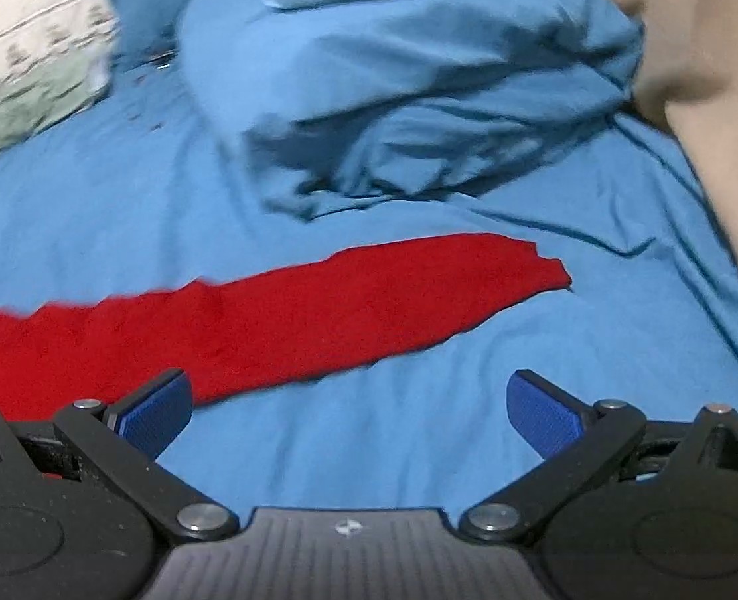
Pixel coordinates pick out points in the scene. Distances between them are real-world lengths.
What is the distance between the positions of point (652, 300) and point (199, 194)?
1.824 feet

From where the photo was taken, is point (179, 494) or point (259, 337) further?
point (259, 337)

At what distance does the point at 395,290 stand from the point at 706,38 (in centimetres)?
44.5

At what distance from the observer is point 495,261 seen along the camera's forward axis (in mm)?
415

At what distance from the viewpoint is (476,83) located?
1.551ft

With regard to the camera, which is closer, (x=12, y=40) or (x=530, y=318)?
(x=530, y=318)

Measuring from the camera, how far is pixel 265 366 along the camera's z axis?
0.386 m

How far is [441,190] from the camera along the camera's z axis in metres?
0.505

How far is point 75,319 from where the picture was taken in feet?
1.534

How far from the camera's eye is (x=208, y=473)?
33.3cm

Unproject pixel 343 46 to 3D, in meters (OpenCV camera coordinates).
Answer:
(-0.024, -0.254, 0.448)

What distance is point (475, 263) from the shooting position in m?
0.417

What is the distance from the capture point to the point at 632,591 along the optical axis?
0.141ft

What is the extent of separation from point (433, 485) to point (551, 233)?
275mm

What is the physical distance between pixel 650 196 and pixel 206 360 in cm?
46.8

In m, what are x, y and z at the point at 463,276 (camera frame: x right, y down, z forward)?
(0.079, -0.019, 0.409)

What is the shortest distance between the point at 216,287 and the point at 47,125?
3.156 ft

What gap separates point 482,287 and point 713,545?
0.358 meters

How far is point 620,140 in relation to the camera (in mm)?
520

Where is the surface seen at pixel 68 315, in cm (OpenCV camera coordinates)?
(-33.2, 2.2, 47.3)

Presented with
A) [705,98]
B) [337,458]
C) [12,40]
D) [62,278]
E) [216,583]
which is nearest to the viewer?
[216,583]

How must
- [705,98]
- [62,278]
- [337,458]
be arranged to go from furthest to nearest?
[62,278] → [705,98] → [337,458]
